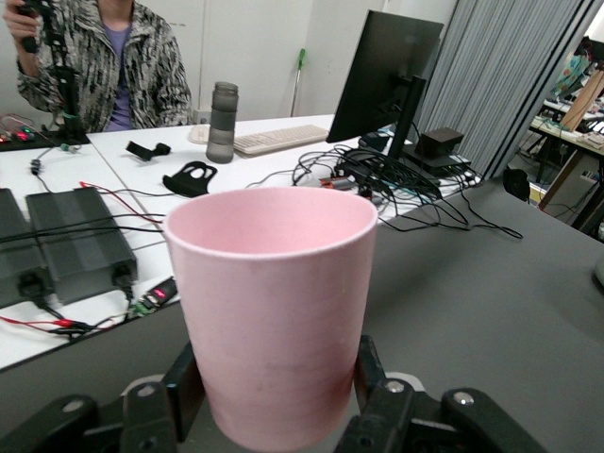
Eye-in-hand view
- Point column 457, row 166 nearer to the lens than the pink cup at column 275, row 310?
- no
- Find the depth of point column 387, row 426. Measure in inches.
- about 3.5 inches
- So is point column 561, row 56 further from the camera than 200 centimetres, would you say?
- no
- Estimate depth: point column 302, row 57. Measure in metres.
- about 2.621 metres
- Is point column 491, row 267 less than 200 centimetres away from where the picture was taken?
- yes
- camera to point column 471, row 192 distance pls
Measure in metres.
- about 1.259 metres
